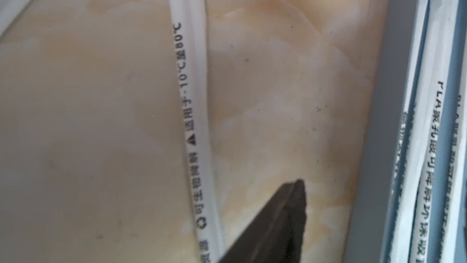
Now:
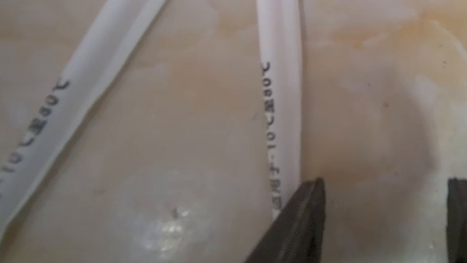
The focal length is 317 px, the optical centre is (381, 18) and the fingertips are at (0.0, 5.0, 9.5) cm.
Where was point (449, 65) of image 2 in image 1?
[295, 28]
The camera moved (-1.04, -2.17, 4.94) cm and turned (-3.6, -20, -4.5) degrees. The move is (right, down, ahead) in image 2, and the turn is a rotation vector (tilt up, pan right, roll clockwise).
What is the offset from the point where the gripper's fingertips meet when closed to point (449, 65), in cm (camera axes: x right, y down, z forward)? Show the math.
Match in image 1: (295, 28)
Lens distortion: small
With the camera's turn undone = (295, 28) rotated by (3.6, 20, 4.5) degrees = (408, 6)
Parallax in y = 6 - 65 = -59 px
Pixels from centre = 6 - 18 = -12 px
Depth = (focal length * move down - pixels from centre * move ahead) / parallax = (317 * (-2.17) - (-12) * 4.94) / (-59) = (-687.89 - (-59.28)) / (-59) = -628.61 / (-59) = 10.7 cm
Right of the camera = (x - centre x) * depth / focal length = (449 - 381) * 10.7 / 317 = 2.3 cm
Down from the camera = (y - centre y) * depth / focal length = (65 - 18) * 10.7 / 317 = 1.6 cm
Offset = (right, down, depth) - fingertips = (2.3, 1.6, 10.7) - (0.0, 5.0, 9.5) = (2.3, -3.4, 1.2) cm
Would closing now pinch that exact spot? no
